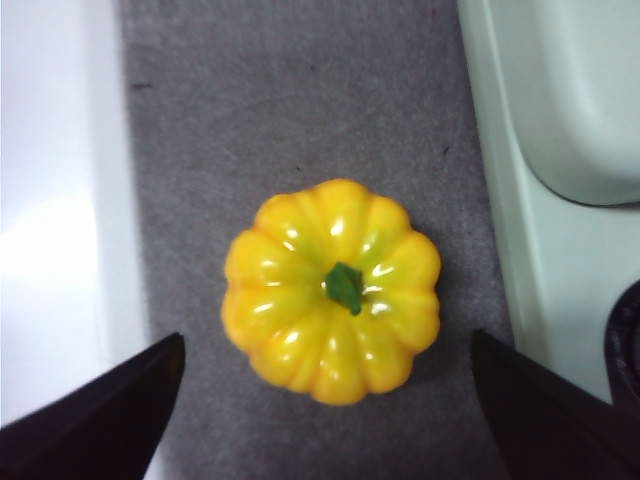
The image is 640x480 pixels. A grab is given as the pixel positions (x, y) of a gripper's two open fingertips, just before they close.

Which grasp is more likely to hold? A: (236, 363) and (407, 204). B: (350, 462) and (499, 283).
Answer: A

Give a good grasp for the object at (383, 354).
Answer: [[325, 173], [334, 408]]

